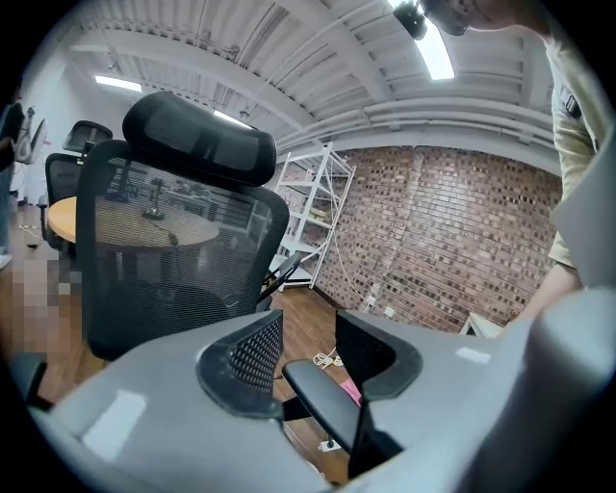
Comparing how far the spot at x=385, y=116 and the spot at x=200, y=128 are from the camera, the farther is the spot at x=385, y=116.
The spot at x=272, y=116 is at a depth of 254 centimetres.
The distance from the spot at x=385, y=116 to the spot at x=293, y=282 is 254 centimetres.
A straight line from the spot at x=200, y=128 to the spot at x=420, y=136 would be 231 centimetres long.
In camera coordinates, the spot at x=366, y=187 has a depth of 186 centimetres.
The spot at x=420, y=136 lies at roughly 137 centimetres from the camera.
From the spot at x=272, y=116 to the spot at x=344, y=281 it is 359 centimetres.
